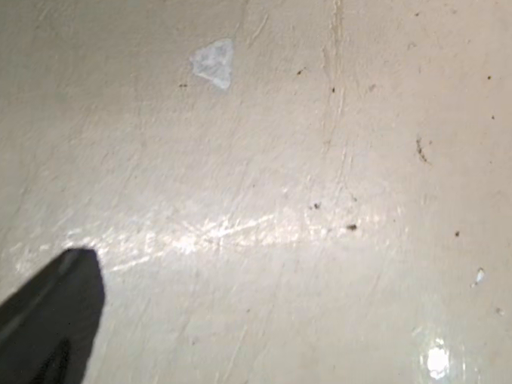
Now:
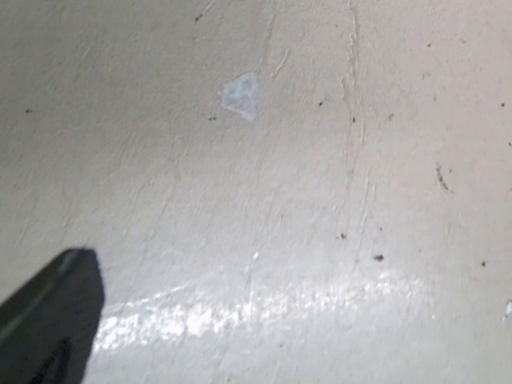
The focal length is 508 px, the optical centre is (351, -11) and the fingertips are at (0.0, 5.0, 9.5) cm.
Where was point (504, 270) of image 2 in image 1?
[477, 240]
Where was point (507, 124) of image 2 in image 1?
[492, 97]
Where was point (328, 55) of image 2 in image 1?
[309, 22]
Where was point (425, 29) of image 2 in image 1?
out of view
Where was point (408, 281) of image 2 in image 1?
[380, 250]
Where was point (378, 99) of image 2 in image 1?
[360, 69]
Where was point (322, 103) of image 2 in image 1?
[300, 72]
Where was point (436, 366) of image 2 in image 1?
[403, 330]
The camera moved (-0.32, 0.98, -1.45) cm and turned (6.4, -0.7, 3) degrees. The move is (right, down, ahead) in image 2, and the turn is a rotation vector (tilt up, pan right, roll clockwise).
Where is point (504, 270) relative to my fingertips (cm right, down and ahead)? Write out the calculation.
In image 1: (477, 240)
Lens distortion: small
Without the rotation = (477, 240) rotated by (-6.4, 0.7, -3) degrees = (507, 308)
Disparity in y = 308 - 270 = 38 px
Pixels from centre = 308 - (-11) = 319 px
Depth = (focal length · move down - pixels from centre · move ahead) / disparity = (508 · 0.98 - 319 · (-1.45)) / 38 = (497.84 - (-462.55)) / 38 = 960.39 / 38 = 25.3 cm
Right of the camera ≈ 7.7 cm
Down from the camera ≈ 13.1 cm
Offset = (right, down, depth) - fingertips = (7.7, 13.1, 25.3) - (0.0, 5.0, 9.5) = (7.7, 8.1, 15.8) cm
Between the fingers? no
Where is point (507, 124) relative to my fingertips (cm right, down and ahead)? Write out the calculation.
In image 1: (492, 97)
Lens distortion: small, but non-square pixels can throw off triangulation
Estimated depth ≈ 25.7 cm
Right of the camera ≈ 7.9 cm
Down from the camera ≈ 6.4 cm
Offset = (right, down, depth) - fingertips = (7.9, 6.4, 25.7) - (0.0, 5.0, 9.5) = (7.9, 1.4, 16.2) cm
Between the fingers? no
